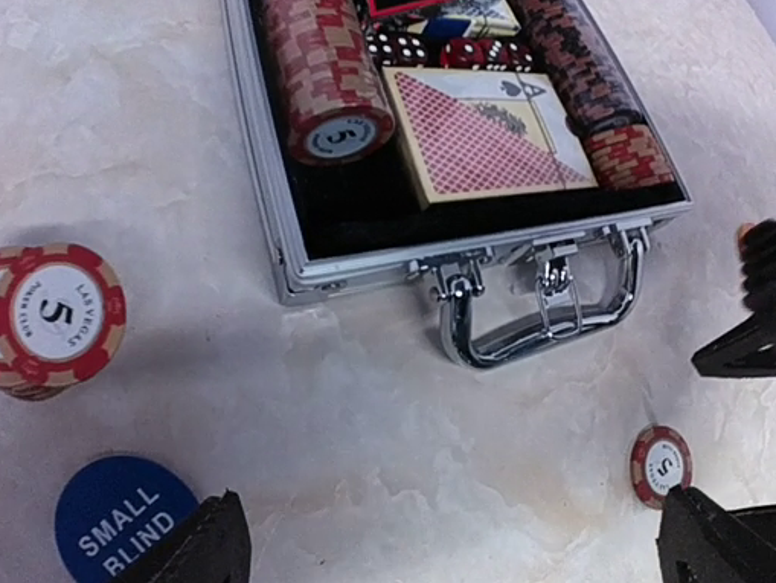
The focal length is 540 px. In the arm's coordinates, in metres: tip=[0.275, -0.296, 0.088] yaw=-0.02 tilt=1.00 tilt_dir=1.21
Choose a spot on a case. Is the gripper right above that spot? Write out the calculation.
Case: pixel (349, 229)
Where the gripper would land: (340, 518)
Gap right in the picture ≈ -0.012 m
Gap up in the picture ≈ 0.084 m
Picture right, in the arm's axes = (cos(yaw), sin(yaw)) = (cos(-0.02), sin(-0.02)) = (1.000, -0.020)
Picture up, in the arm's axes = (-sin(yaw), cos(yaw)) = (0.020, 1.000)
Move = gap right × picture right + gap up × picture up = -0.012 × (1.000, -0.020) + 0.084 × (0.020, 1.000) = (-0.010, 0.084) m
Goal = tip + move = (0.275, -0.296) + (-0.010, 0.084) = (0.265, -0.212) m
Distance to move = √((-0.010)² + 0.084²) = 0.085 m
Lined up (within 0.02 m)? 0.085 ≥ 0.02, so no
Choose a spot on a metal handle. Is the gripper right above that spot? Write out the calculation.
Metal handle: pixel (557, 324)
Where the gripper would land: (340, 518)
Gap right in the picture ≈ 0.082 m
Gap up in the picture ≈ 0.075 m
Picture right, in the arm's axes = (cos(yaw), sin(yaw)) = (cos(-0.02), sin(-0.02)) = (1.000, -0.020)
Picture up, in the arm's axes = (-sin(yaw), cos(yaw)) = (0.020, 1.000)
Move = gap right × picture right + gap up × picture up = 0.082 × (1.000, -0.020) + 0.075 × (0.020, 1.000) = (0.084, 0.073) m
Goal = tip + move = (0.275, -0.296) + (0.084, 0.073) = (0.359, -0.223) m
Distance to move = √(0.084² + 0.073²) = 0.111 m
Lined up (within 0.02 m)? 0.111 ≥ 0.02, so no
